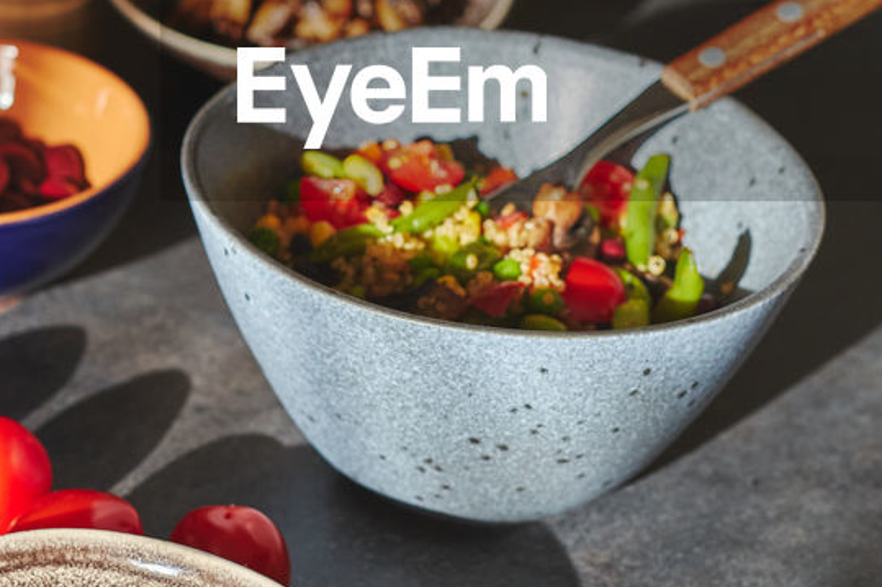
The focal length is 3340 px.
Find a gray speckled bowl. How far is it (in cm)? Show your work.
Pixel: (485, 375)
Edges: (239, 324), (812, 255)
Size in the image = sqrt((812 - 239)^2 + (324 - 255)^2) = 577 px
Real size ≈ 14.1 cm
Distance from the camera = focal length * real size / size in the image = 3340 * 14.1 / 577 = 81.6 cm
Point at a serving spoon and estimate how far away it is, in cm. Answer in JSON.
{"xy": [766, 41], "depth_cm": 87.8}
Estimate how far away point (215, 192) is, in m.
0.866
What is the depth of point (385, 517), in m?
0.856
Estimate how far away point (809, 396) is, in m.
0.914
